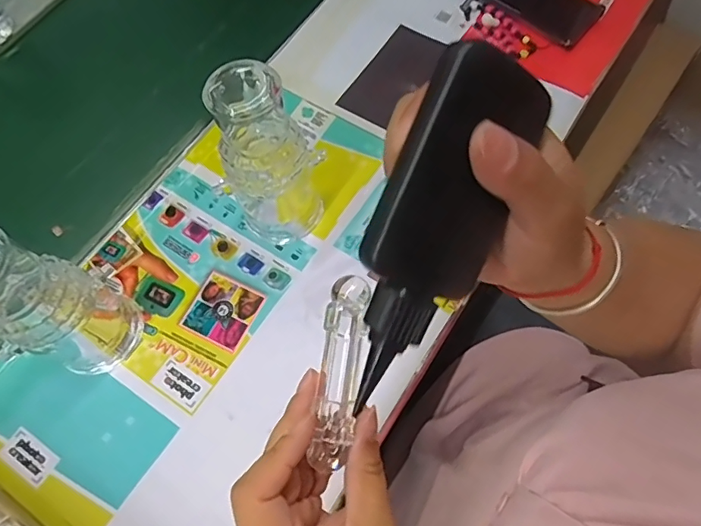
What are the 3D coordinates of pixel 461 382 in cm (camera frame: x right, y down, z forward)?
(12.7, 13.7, 56.4)

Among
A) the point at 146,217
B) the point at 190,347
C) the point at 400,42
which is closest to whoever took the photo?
the point at 190,347

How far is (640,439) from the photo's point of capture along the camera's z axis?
0.259 m

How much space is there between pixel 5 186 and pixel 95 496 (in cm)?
37.8

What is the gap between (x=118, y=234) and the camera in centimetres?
50.6

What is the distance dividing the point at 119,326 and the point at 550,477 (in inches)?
14.89

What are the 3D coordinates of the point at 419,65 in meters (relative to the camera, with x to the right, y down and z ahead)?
(0.080, -0.228, 0.585)

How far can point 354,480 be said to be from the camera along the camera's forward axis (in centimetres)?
23.2

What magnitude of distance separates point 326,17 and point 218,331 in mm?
430

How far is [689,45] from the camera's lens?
0.724m

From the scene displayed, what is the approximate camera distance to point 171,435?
42.7 centimetres

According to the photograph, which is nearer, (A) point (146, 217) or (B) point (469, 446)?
(B) point (469, 446)

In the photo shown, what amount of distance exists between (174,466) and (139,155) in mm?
353

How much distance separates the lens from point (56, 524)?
1.312ft

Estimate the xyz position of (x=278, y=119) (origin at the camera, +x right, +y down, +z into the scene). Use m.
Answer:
(-0.054, -0.109, 0.385)

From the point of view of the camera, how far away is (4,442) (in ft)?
1.411

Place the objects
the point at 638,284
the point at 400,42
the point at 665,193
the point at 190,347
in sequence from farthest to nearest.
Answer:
1. the point at 665,193
2. the point at 400,42
3. the point at 190,347
4. the point at 638,284

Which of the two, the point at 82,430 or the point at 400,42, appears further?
the point at 400,42

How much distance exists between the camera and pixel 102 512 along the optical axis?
0.403 m

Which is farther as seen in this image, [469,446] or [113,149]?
[113,149]

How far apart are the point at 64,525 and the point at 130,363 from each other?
135 millimetres

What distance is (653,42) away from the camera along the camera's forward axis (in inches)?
29.08

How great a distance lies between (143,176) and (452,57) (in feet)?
1.573
